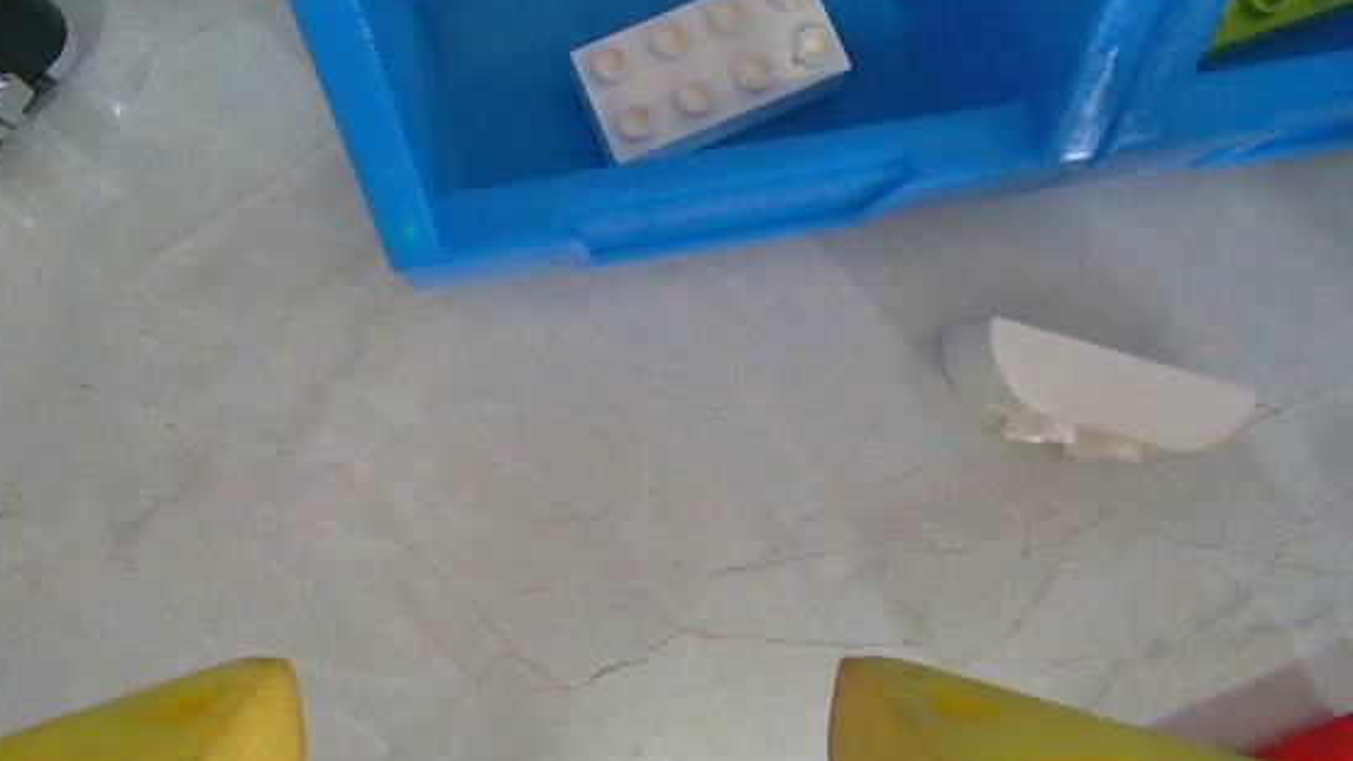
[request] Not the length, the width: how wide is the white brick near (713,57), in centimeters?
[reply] I'd estimate 3.5cm.
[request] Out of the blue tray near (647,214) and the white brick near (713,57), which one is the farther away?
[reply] Looks like the white brick.
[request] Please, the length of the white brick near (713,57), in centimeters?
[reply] My estimate is 6.4cm.
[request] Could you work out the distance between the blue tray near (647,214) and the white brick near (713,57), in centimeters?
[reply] Around 5.9cm.
